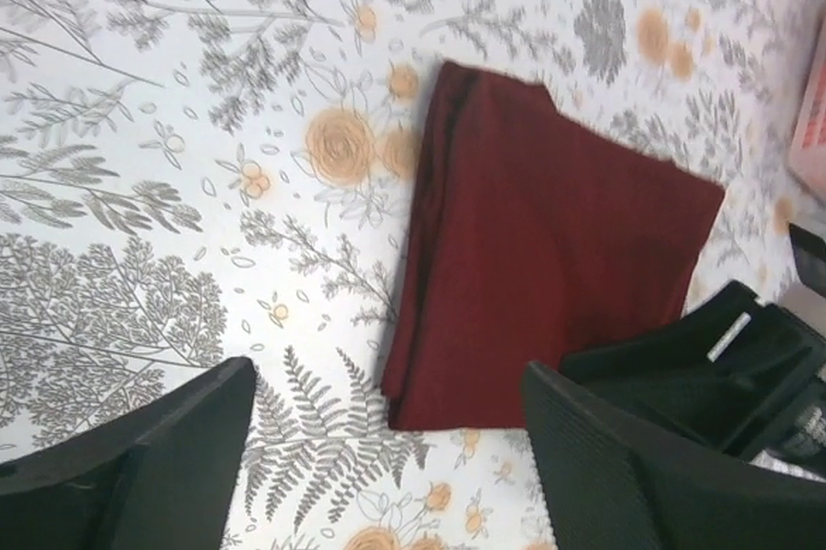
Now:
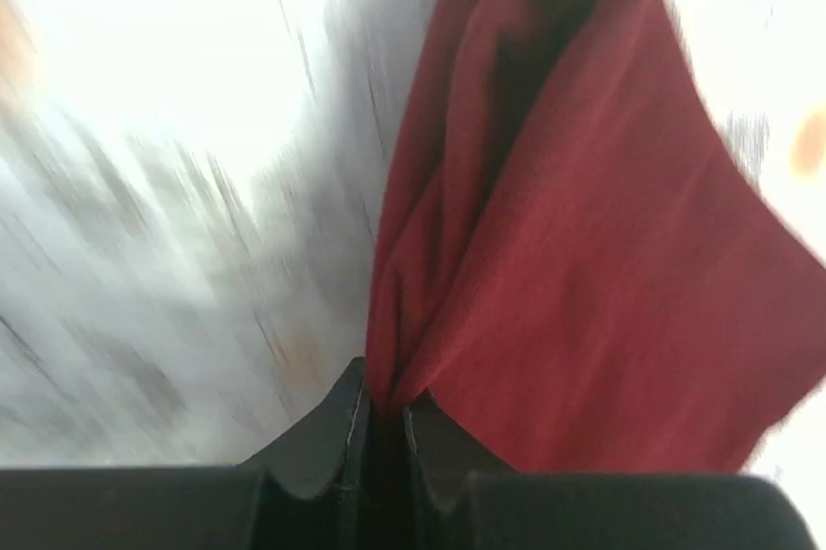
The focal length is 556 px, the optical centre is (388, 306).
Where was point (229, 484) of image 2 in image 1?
on the gripper
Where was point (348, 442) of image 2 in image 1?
on the gripper
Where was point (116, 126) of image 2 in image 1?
out of view
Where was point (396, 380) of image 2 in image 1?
moved
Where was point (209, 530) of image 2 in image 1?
on the gripper
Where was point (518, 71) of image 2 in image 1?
out of view
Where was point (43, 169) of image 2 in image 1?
out of view
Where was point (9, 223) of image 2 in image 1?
out of view
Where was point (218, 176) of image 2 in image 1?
out of view
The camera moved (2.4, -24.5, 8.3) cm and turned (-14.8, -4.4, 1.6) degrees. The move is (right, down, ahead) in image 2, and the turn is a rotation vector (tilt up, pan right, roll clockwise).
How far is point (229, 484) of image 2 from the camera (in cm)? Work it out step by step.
Match in image 1: it moves with the camera, so can't triangulate
Depth: about 3.7 cm
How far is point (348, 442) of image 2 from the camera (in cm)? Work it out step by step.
Match in image 1: it moves with the camera, so can't triangulate
Depth: about 9.1 cm
